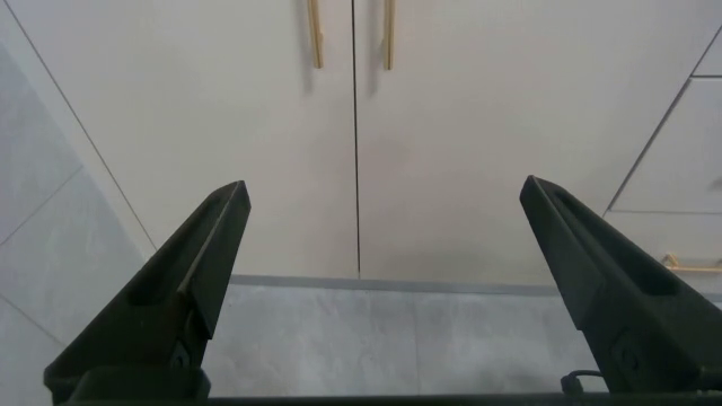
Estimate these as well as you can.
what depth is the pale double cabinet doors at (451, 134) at Roughly 18.6 inches from the viewpoint.
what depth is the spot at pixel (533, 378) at Roughly 25.9 inches from the viewpoint.
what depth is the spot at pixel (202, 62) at Roughly 16.3 inches from the viewpoint.
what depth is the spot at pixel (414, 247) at Roughly 24.7 inches from the viewpoint.
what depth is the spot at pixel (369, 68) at Roughly 16.3 inches from the viewpoint.
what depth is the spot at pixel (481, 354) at Roughly 27.1 inches from the viewpoint.
